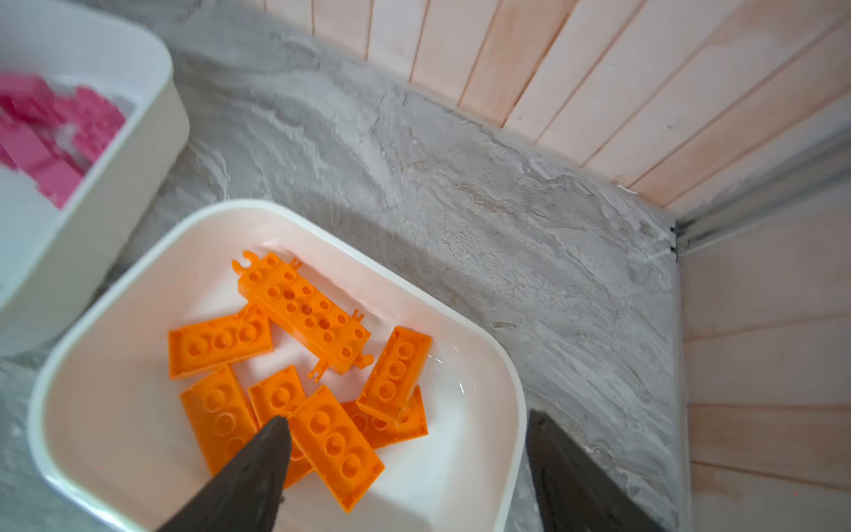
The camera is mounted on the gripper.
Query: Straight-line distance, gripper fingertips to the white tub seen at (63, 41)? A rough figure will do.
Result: roughly 38 centimeters
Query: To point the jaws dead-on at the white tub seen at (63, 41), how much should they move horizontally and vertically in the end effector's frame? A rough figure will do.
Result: 27 centimeters to the left, 13 centimeters up
